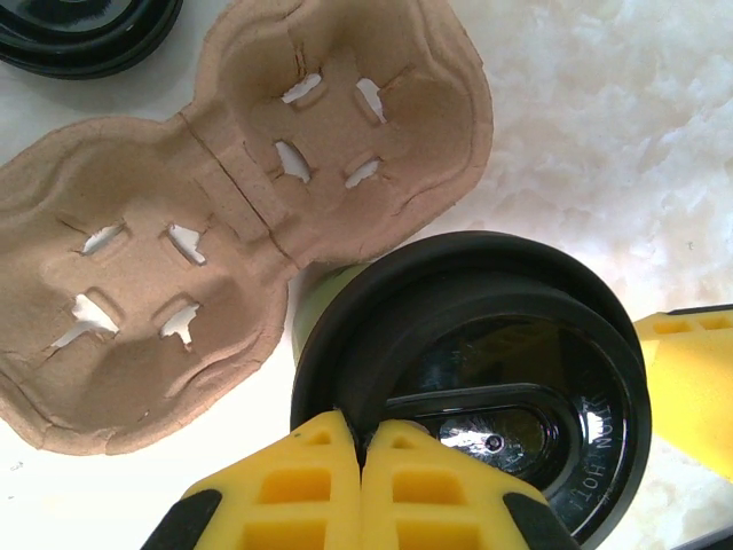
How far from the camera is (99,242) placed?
18.8 cm

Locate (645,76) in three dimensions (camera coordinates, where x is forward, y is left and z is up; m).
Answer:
(0.258, -0.166, 0.117)

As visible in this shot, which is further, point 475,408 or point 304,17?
point 304,17

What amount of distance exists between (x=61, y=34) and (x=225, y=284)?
0.107m

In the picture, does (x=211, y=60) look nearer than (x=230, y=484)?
No

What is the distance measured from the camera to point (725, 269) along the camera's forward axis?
29.3 centimetres

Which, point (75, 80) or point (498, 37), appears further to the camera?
point (498, 37)

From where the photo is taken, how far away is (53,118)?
0.587 ft

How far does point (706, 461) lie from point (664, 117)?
212 millimetres

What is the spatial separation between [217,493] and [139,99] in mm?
178

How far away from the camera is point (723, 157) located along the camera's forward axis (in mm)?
282

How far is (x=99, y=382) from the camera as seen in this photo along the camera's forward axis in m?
0.176

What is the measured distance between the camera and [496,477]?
6.8cm

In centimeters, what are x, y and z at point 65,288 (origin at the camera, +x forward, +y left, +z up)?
(18.5, 12.1, -0.4)

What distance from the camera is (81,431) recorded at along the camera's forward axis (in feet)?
0.520

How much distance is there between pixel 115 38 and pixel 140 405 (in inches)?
5.15

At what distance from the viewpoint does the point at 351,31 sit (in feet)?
0.636
